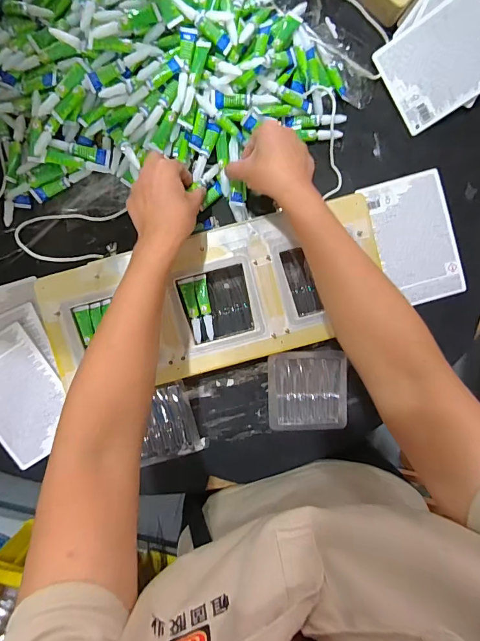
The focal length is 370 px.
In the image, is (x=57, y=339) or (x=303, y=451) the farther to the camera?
(x=303, y=451)

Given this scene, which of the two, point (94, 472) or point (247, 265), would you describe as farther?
point (247, 265)

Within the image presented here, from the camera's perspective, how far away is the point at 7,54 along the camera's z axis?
17.67 inches

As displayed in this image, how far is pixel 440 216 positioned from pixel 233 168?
28.8 centimetres

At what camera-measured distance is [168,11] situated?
426mm

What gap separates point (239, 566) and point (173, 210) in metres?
0.324

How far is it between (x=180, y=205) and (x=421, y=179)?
32.9cm

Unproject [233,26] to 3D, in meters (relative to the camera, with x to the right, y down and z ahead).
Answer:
(-0.007, -0.350, 0.441)

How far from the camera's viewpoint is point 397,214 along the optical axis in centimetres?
49.7

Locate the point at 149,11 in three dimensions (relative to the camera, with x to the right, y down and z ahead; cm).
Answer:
(-10.5, -35.7, 42.7)

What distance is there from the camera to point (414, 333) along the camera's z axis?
328 millimetres

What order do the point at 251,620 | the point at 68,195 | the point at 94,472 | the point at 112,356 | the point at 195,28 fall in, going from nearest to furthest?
the point at 251,620, the point at 94,472, the point at 112,356, the point at 195,28, the point at 68,195

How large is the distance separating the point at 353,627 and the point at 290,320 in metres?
0.306

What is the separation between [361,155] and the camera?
1.625 ft

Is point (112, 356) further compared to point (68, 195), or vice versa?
point (68, 195)

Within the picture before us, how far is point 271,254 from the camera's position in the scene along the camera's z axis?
464mm

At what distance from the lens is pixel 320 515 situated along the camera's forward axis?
29.9 centimetres

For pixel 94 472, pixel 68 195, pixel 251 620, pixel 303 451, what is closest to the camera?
pixel 251 620

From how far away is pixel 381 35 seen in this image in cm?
48.0

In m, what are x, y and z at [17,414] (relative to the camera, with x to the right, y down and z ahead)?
(-0.295, 0.125, 0.491)

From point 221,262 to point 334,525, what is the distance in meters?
0.308

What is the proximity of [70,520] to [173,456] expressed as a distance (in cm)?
25.5

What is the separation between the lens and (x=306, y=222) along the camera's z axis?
1.204 feet
